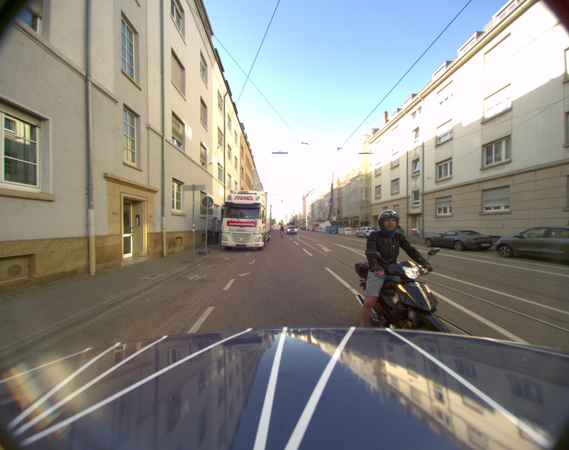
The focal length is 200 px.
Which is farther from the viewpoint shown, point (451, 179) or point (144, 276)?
point (451, 179)

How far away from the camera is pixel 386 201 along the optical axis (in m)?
26.6

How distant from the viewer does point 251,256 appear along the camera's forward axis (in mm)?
10790

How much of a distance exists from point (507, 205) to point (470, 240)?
4.45m

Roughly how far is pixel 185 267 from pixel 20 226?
162 inches

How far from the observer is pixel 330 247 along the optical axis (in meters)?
14.7

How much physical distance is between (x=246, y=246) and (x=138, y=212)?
536 cm

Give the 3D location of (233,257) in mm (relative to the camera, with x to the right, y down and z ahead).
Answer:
(-2764, 1588, 10593)

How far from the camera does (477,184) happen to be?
48.1 feet

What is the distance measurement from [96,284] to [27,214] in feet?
6.89

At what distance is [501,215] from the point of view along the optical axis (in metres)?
13.1

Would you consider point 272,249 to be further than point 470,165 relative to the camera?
No

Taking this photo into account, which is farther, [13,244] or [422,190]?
[422,190]

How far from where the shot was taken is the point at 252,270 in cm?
751

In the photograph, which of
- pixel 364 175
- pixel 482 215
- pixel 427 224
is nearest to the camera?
pixel 482 215

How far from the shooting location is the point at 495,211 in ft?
44.9

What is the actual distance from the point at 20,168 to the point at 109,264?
3131mm

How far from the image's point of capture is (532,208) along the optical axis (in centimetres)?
1152

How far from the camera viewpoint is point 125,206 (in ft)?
24.8

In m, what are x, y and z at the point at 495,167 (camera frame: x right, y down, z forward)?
(14.09, -4.01, 13.40)

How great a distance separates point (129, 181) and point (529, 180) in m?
20.4

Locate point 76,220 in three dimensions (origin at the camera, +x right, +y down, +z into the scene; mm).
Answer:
(-5520, -164, 5268)

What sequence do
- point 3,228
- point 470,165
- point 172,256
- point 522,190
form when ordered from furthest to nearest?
1. point 470,165
2. point 522,190
3. point 172,256
4. point 3,228
